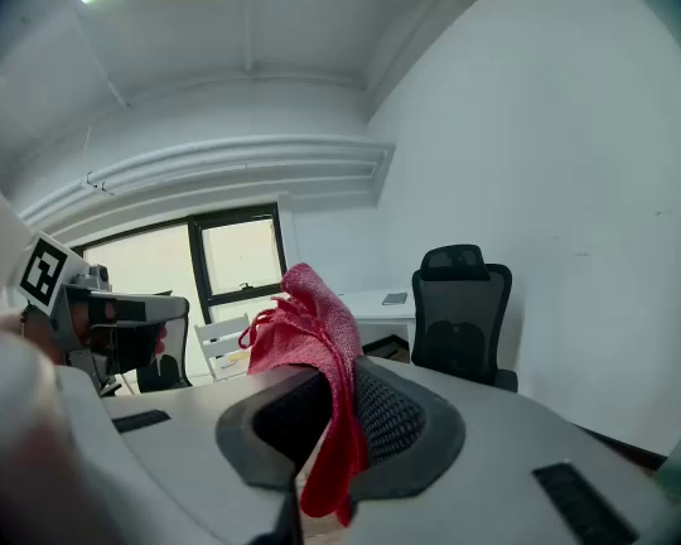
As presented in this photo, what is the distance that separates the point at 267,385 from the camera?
0.241 feet

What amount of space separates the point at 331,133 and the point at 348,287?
63.05 inches

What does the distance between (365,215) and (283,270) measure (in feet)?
3.459

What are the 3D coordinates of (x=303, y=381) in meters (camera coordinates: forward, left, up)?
(0.080, 0.017, -0.050)

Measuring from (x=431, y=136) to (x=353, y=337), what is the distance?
1.530m

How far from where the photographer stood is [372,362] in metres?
0.097

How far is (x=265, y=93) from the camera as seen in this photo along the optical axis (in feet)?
4.653

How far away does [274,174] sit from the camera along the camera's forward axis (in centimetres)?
162.6

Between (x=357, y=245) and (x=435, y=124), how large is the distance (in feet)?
4.234

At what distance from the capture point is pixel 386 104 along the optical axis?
1.383 meters

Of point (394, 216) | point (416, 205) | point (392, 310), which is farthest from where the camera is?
point (394, 216)

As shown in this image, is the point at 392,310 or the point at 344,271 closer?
the point at 392,310

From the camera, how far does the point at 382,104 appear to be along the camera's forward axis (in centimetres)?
143.1

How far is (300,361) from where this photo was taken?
0.101 meters

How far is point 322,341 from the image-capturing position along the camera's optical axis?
0.106m

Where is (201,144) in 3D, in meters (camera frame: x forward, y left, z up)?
(0.993, 0.975, 0.868)

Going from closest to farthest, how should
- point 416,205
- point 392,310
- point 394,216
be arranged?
1. point 392,310
2. point 416,205
3. point 394,216

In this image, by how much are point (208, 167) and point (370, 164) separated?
1.530m

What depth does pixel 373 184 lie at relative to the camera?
1.959 metres

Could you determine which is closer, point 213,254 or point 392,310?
point 392,310

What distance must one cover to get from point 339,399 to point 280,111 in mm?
2244

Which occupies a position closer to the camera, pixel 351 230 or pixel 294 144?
pixel 294 144

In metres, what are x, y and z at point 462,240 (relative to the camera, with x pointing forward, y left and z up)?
(1.092, -0.789, 0.204)
